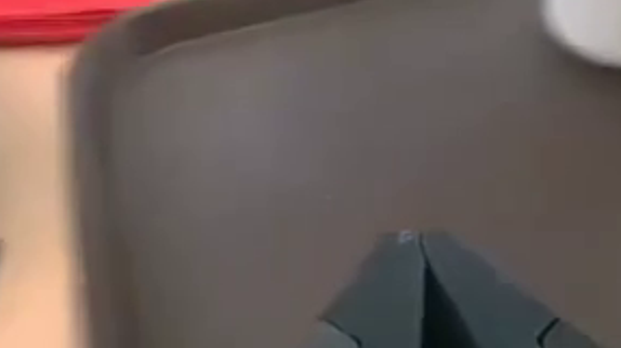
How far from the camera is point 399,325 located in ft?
0.24

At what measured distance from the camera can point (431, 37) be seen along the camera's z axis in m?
0.40

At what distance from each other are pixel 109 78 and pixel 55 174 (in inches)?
2.40

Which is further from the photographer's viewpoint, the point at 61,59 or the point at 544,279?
the point at 61,59

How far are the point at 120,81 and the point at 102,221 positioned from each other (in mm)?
108

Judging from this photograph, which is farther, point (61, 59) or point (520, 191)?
point (61, 59)

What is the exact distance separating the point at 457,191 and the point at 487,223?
0.02 m

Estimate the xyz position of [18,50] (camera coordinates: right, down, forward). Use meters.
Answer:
(-0.171, -0.073, 0.420)

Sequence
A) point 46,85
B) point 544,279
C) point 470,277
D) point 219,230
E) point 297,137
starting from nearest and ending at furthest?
point 470,277 < point 544,279 < point 219,230 < point 297,137 < point 46,85

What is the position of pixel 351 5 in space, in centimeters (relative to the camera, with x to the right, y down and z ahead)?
(2.6, -10.3, 42.2)

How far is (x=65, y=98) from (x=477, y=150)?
200 millimetres

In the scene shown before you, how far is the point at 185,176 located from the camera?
334mm

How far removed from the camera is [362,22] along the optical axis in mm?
409

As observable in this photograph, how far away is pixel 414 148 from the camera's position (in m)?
0.34

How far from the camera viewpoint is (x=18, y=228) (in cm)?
32.4

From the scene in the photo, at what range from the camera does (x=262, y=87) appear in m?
0.38

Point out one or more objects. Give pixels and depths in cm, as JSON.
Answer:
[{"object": "tray", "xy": [531, 176], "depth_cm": 31.7}]

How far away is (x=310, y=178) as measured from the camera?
328mm
